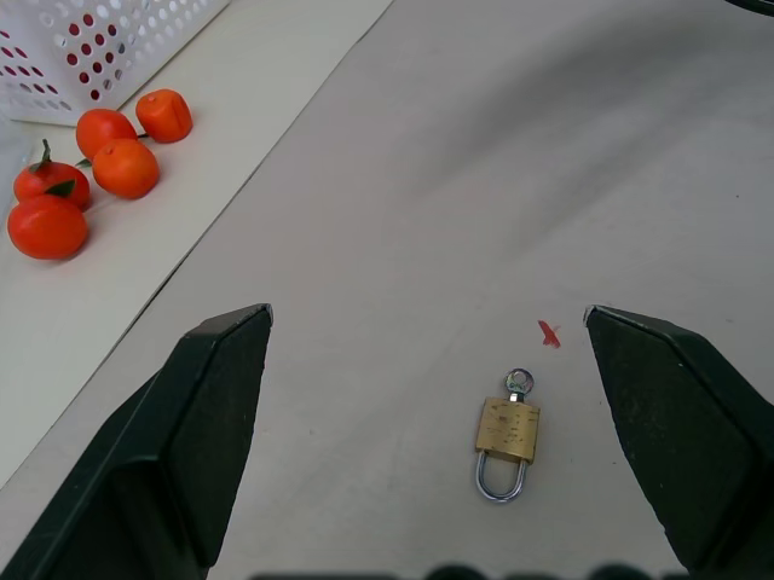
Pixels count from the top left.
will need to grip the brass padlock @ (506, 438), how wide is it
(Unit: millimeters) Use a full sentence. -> The width across the brass padlock @ (506, 438) works out to 22mm.
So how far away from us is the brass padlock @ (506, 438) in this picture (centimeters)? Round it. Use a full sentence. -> The brass padlock @ (506, 438) lies at roughly 18cm from the camera.
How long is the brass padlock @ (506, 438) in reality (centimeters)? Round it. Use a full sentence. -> At its longest, the brass padlock @ (506, 438) measures roughly 5cm.
